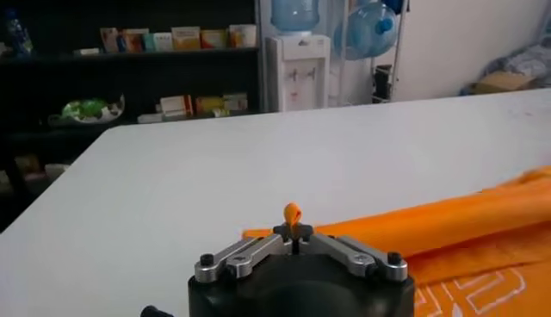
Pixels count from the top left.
nearest pick (the surface at 535,231, the surface at 326,21): The surface at 535,231
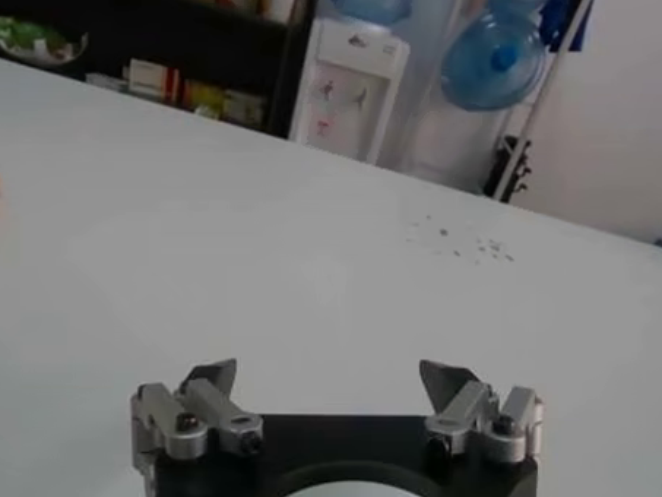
nearest pick (the surface at 57,366, the surface at 331,34): The surface at 57,366
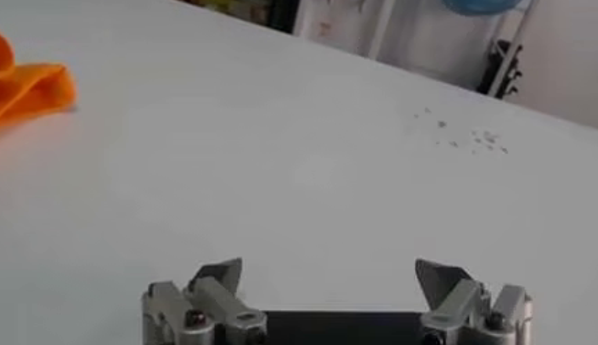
nearest pick (the surface at 580,312, the surface at 409,83): The surface at 580,312
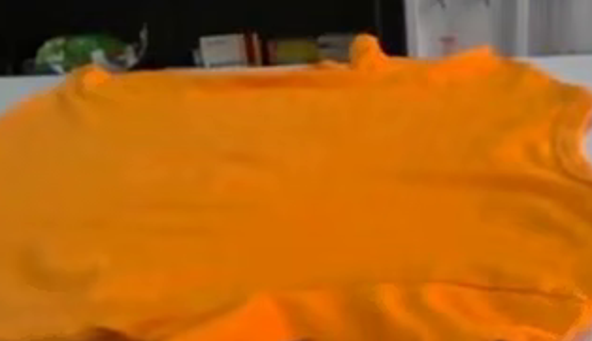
nearest pick (the surface at 308,155, the surface at 185,132): The surface at 308,155
